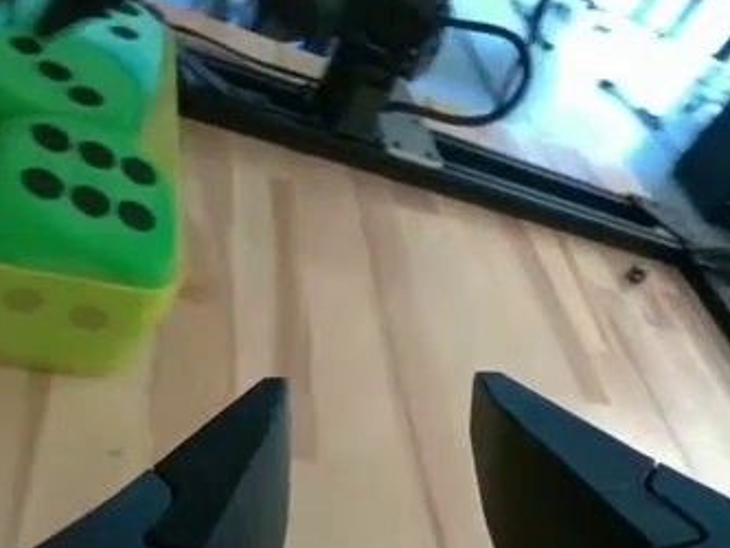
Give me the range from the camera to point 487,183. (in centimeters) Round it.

61

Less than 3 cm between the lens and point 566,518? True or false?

False.

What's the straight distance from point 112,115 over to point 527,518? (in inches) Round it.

12

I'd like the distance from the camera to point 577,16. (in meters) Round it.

4.75

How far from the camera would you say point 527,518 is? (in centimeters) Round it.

8

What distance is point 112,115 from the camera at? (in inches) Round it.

13

